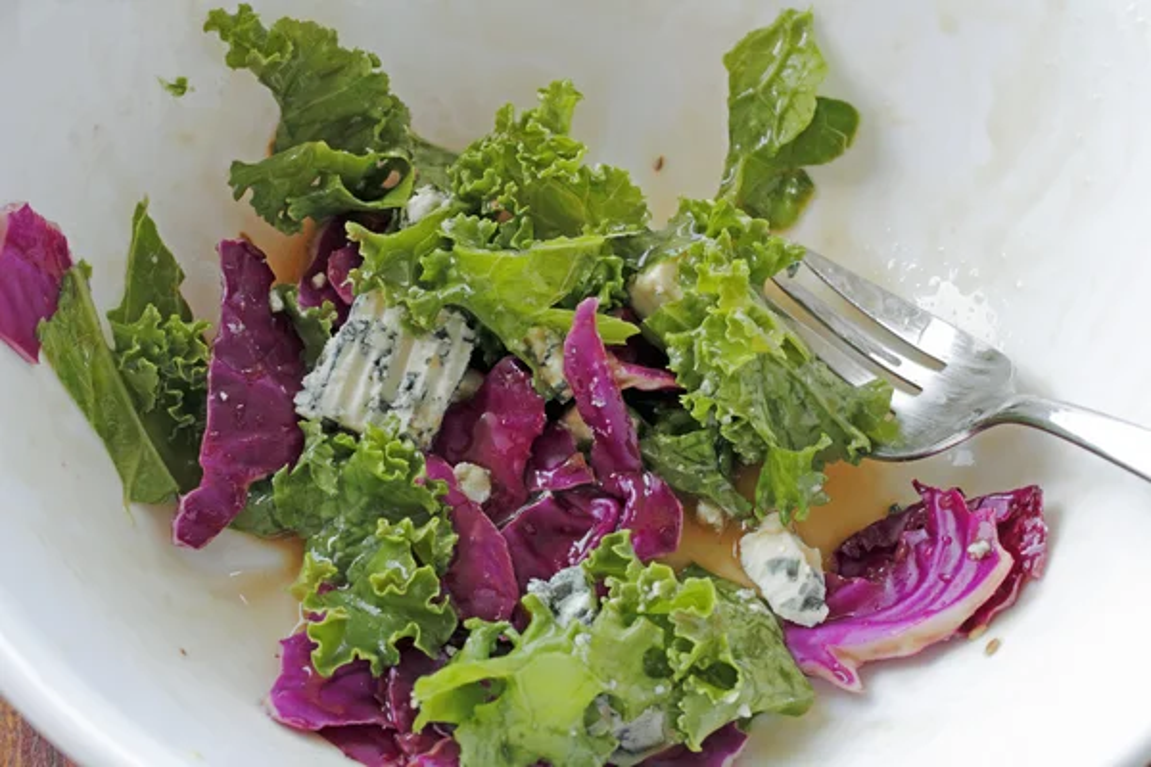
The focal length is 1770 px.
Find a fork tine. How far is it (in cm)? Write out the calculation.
Position in the image: (894, 313)
Edge pixels: (804, 259), (973, 353)
Span in pixels = sqrt((973 - 804)**2 + (353 - 259)**2) = 193 px
Real span ~ 4.5 cm
Depth = focal length * real span / span in pixels = 1770 * 4.5 / 193 = 41.3 cm
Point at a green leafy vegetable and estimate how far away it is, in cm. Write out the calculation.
Position in the image: (756, 363)
Edge pixels: (680, 213), (822, 501)
Span in pixels = sqrt((822 - 680)**2 + (501 - 213)**2) = 321 px
Real span ~ 7.1 cm
Depth = focal length * real span / span in pixels = 1770 * 7.1 / 321 = 39.1 cm
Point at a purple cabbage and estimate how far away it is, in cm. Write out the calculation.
Position in the image: (242, 397)
Edge pixels: (200, 547), (261, 255)
Span in pixels = sqrt((261 - 200)**2 + (547 - 255)**2) = 298 px
Real span ~ 6.6 cm
Depth = focal length * real span / span in pixels = 1770 * 6.6 / 298 = 39.2 cm
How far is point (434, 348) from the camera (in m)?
0.399
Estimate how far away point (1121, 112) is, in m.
0.391
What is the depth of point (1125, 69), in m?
0.390
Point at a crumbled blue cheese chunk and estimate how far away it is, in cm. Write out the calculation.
Position in the image: (388, 371)
Edge pixels: (296, 395), (474, 346)
Span in pixels = sqrt((474 - 296)**2 + (395 - 346)**2) = 185 px
Real span ~ 4.1 cm
Depth = focal length * real span / span in pixels = 1770 * 4.1 / 185 = 39.2 cm
